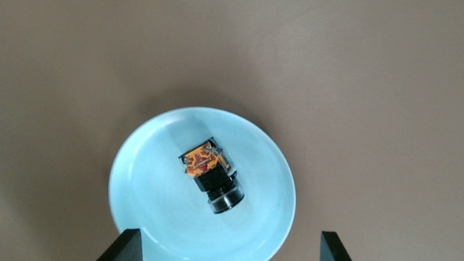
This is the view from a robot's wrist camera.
After a 2 inches push forward along its pointing axis, is the end effector still shy of the switch at (212, 173)?
Options: Yes | No
Yes
Work out how much the end effector should move sideways and vertically to point at the switch at (212, 173).
Options: left: 1.0 inches; up: 0.2 inches | right: 1.0 inches; up: 0.2 inches
left: 1.0 inches; up: 0.2 inches
